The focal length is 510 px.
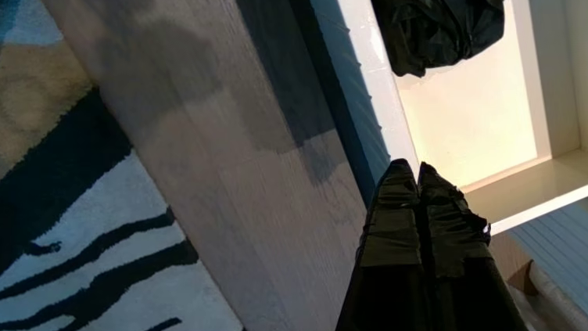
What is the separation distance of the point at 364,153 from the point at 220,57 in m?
0.379

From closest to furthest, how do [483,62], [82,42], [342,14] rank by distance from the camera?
[342,14] → [483,62] → [82,42]

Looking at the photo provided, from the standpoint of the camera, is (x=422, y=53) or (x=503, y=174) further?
(x=503, y=174)

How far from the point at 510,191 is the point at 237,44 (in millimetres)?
413

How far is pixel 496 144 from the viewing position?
466 millimetres

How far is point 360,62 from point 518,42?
0.216m

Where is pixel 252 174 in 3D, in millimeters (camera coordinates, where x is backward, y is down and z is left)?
(-765, 14, 58)

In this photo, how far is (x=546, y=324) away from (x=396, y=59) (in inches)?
26.02

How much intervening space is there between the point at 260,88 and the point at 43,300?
45.1 centimetres

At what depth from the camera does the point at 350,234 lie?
0.822 m

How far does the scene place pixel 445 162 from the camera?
18.35 inches

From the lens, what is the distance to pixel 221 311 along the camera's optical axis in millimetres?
830

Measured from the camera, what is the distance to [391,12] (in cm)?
33.9

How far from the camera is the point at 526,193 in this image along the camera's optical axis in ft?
1.449

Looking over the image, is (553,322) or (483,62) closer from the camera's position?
(483,62)

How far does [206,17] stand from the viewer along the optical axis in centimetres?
68.8

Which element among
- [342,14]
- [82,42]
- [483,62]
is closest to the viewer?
[342,14]

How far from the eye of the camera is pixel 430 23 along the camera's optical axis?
0.336 m

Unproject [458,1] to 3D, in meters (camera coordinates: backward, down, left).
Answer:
(-0.325, -0.106, -0.107)

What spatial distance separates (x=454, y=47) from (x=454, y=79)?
94mm

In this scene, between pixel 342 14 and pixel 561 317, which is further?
pixel 561 317

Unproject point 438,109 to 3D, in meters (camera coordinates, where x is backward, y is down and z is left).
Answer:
(-0.447, -0.051, -0.130)

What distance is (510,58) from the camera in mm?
438
